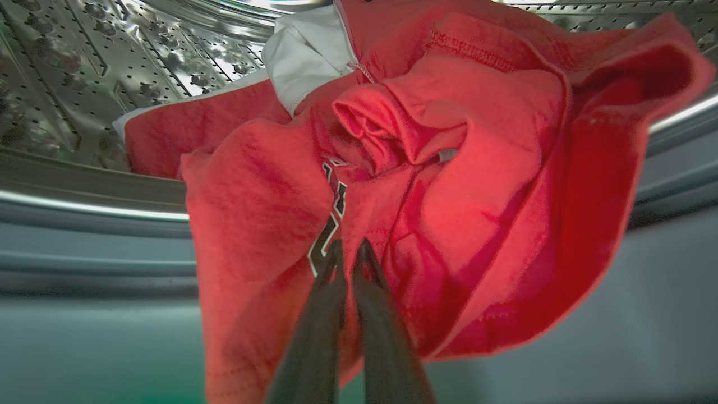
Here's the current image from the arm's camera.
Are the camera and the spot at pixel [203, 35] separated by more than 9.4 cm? yes
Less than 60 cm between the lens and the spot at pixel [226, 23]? yes
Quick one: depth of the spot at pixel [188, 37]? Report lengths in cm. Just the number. 22.9
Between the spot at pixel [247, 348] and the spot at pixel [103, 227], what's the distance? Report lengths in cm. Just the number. 7.0
